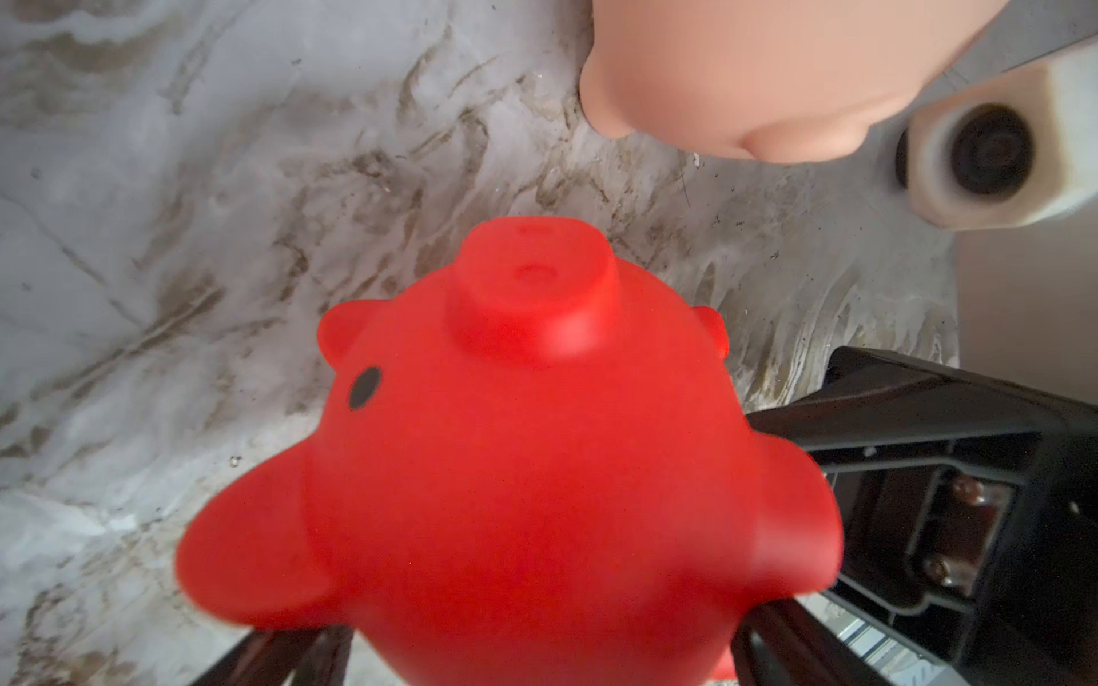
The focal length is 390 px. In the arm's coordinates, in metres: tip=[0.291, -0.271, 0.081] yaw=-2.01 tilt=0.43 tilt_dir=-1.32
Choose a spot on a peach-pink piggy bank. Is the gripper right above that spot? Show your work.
Peach-pink piggy bank: at (764, 79)
Spot straight below the gripper: (486, 454)
Offset right in the image ≈ 0.050 m
Offset up in the image ≈ 0.107 m
Image right, in the arm's axes = (cos(yaw), sin(yaw)) = (cos(-2.01), sin(-2.01)) = (-0.425, -0.905)
Image up, in the arm's axes = (-sin(yaw), cos(yaw)) = (0.905, -0.425)
Move = offset right * image right + offset up * image up = 0.050 * (-0.425, -0.905) + 0.107 * (0.905, -0.425) = (0.076, -0.091) m
Goal = tip + move = (0.291, -0.271) + (0.076, -0.091) = (0.367, -0.362) m
Distance to move = sqrt(0.076^2 + (-0.091)^2) = 0.119 m
Lined up (within 0.02 m)? 0.119 >= 0.02, so no
